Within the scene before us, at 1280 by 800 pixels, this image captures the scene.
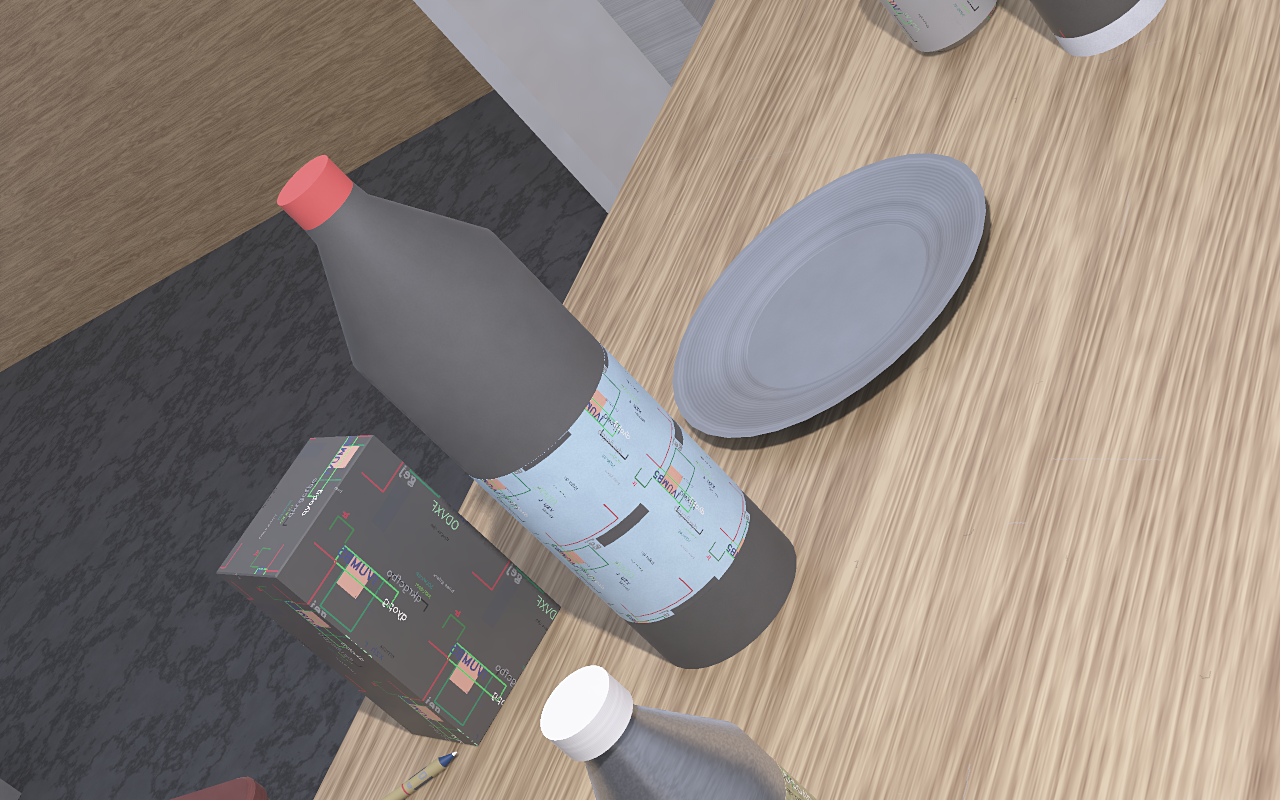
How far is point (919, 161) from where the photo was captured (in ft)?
3.618

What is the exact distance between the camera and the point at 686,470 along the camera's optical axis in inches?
35.35

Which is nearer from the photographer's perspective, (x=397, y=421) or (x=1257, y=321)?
(x=1257, y=321)

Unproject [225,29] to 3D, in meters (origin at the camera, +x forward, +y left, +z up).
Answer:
(4.531, 0.996, 0.891)

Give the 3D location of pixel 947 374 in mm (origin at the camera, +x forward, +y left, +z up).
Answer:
(972, -159, 13)

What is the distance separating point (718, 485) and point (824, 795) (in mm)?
166

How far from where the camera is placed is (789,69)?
4.396 feet

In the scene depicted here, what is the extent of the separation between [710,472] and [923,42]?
16.42 inches

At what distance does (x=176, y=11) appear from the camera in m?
4.524

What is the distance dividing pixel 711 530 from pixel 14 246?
185.92 inches

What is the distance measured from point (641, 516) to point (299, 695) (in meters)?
2.337

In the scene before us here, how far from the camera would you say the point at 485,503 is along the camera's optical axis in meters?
1.202

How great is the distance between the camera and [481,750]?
3.341 feet

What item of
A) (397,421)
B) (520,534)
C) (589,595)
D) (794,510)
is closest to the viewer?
(794,510)

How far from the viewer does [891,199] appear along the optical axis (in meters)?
1.106

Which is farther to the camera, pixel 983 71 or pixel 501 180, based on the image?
pixel 501 180

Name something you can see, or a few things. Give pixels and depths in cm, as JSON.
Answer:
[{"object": "bottle", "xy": [545, 419], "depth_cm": 85.0}, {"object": "box", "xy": [391, 588], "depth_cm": 99.2}]

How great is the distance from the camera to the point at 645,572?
0.898m
